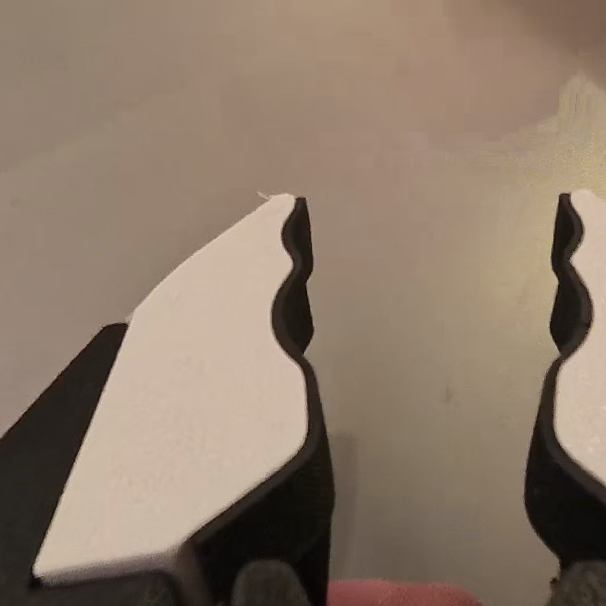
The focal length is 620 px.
Prompt: what's the real distance the point at (112, 298) to the point at (120, 461)
In millimetres, please. No need to be exact.
Response: 111mm

Prompt: I need to know if the point at (348, 312) is closer than 300mm to the camera. Yes or no?
Response: Yes

Prompt: Estimate depth: the point at (444, 1). In millimetres, please. No need to be exact.
Response: 259mm, roughly.

Prompt: Identify the one closer to the camera: the point at (542, 494) or the point at (112, 298).
Response: the point at (542, 494)

Prompt: At what distance from the camera does the point at (120, 461) appear? In millimetres, please. No need to be exact.
Response: The depth is 78mm.

Prompt: distance camera the point at (137, 457)
In millimetres, please. No need to be exact.
Response: Estimated at 78mm.

